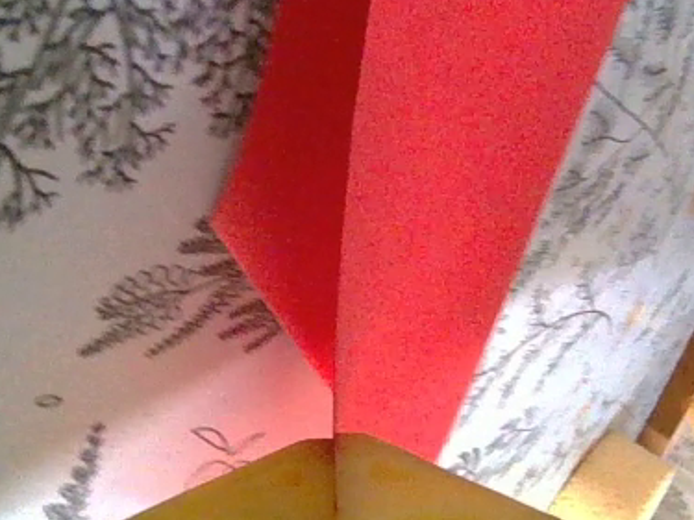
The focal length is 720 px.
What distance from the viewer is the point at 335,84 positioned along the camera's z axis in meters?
0.091

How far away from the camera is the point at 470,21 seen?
0.361ft

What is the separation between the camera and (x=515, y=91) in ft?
0.433

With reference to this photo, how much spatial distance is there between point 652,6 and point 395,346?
0.097 meters

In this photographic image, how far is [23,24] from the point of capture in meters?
0.059

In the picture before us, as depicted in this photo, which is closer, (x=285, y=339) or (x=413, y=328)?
(x=285, y=339)

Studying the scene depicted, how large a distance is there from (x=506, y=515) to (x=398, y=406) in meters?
0.084

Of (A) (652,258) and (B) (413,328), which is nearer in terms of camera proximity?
(B) (413,328)

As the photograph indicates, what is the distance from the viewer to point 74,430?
89 mm

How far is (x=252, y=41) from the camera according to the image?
0.260 feet

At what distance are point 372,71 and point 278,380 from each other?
5.2 centimetres

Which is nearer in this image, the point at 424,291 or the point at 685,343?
the point at 424,291

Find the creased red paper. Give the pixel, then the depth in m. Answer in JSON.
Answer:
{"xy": [465, 99], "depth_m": 0.120}

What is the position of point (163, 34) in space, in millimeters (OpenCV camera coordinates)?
(-18, -23, 70)

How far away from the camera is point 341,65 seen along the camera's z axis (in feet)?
0.294

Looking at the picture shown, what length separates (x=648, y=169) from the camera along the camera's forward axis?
8.72 inches

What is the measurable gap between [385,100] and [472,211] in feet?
0.146

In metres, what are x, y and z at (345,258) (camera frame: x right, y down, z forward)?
(0.000, 0.000, 0.117)
